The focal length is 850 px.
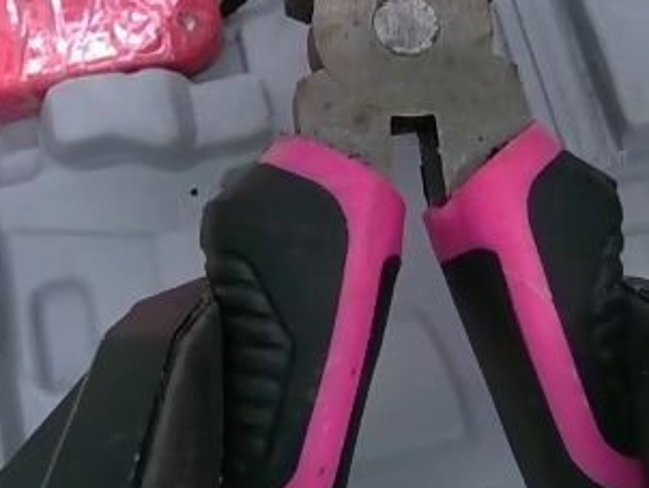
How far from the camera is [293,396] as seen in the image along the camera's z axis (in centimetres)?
8.3

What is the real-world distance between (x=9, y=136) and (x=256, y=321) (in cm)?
13.1

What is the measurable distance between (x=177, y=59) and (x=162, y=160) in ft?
0.075

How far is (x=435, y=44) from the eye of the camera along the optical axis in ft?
0.313

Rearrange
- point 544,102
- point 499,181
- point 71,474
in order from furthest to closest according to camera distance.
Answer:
point 544,102 > point 499,181 > point 71,474

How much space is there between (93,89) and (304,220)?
11.0 centimetres

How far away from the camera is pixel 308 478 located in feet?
0.268

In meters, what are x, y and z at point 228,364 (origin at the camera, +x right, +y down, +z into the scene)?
(-0.009, 0.012, 0.085)

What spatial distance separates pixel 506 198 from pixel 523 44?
107mm

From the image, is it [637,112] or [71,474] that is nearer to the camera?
[71,474]

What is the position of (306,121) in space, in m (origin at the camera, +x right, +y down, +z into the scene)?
(-0.002, -0.014, 0.096)

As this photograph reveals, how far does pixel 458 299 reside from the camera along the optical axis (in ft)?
0.308

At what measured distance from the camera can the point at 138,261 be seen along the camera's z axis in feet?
0.605

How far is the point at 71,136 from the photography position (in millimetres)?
183

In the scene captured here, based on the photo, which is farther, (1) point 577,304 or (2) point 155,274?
(2) point 155,274

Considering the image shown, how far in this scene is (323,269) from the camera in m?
0.087

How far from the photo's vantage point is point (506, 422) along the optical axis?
0.291 ft
